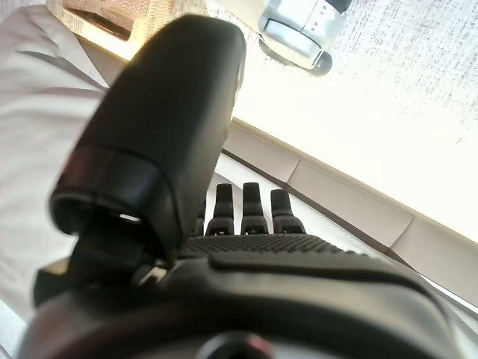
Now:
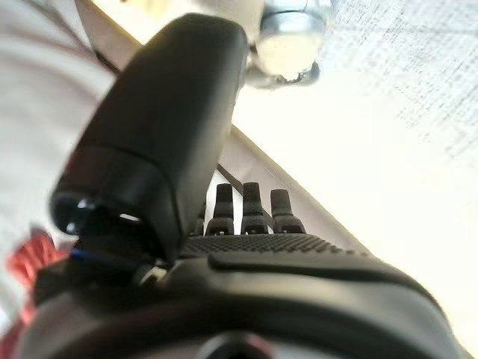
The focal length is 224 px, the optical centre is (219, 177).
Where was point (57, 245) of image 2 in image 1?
hidden
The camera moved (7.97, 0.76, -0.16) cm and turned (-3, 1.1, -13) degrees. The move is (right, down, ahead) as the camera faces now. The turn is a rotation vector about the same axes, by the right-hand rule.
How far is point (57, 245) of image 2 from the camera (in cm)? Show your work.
Match in image 1: hidden, so can't triangulate
Depth: about 41.6 cm
